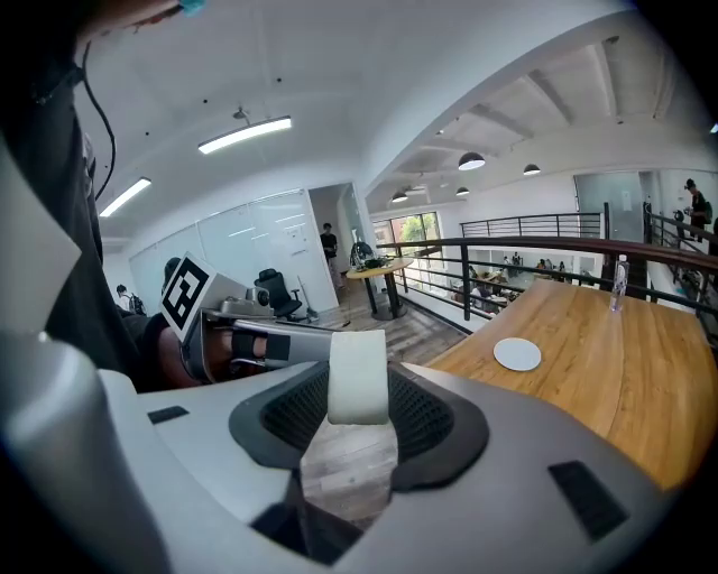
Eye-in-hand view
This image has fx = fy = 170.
How far from the point seen at column 359, row 377 is the spot at column 298, row 232 in meters?
=> approx. 3.18 meters
Given the point seen at column 359, row 377 and the spot at column 223, row 173, return the one farther from the camera.
=> the spot at column 223, row 173
What is the distance between the spot at column 374, row 137 and the spot at column 223, row 173, measured point to point in meters?
=> approx. 2.62 meters
Checking: how far is the spot at column 489, row 221 from the spot at column 365, row 351 in meters?
=> approx. 7.93 meters
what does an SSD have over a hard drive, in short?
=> It has no moving parts, so it's usually faster and handles bumps better.
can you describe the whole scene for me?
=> The camera looks out over a gray gripper with a pale block between its jaws, and there's a cube with a black-and-white marker off to the left. A wooden table with a white round plate-like item and a clear bottle sits on the right, beside a dark railing overlooking a lower floor. Further back there are an office chair, a small table, white walls, ceiling lights and a few people.
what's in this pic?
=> A fisheye view from a gripper holding a pale block, next to a wooden table with a white disc and a clear bottle on it, in an upper-level office space.
